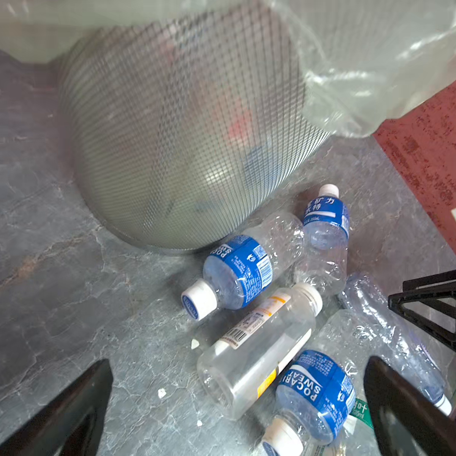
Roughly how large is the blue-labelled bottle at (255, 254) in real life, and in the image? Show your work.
Physical span ≈ 16.3 cm
Edge pixels: (189, 314), (297, 217)
Apparent span = sqrt((297 - 189)^2 + (314 - 217)^2) = 145 px
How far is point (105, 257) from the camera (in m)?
0.26
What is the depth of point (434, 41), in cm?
10.0
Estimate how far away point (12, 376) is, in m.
0.20
